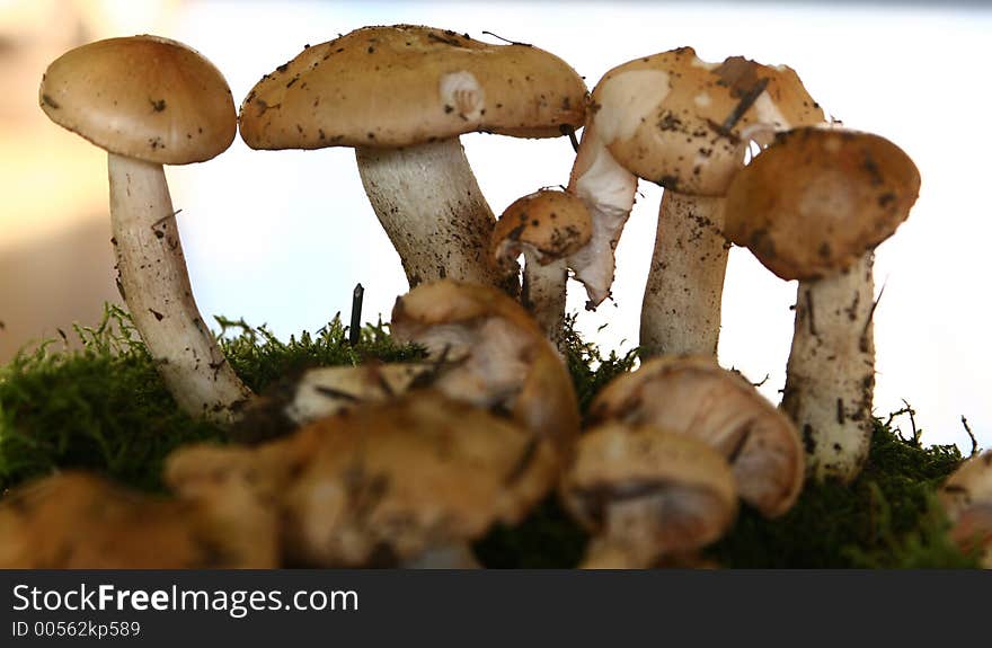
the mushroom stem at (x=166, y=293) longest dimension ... 6.5 cm
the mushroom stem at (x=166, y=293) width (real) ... 1.5 cm
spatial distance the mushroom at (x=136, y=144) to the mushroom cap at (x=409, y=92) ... 5.7 cm
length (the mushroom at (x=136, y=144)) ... 8.1 cm
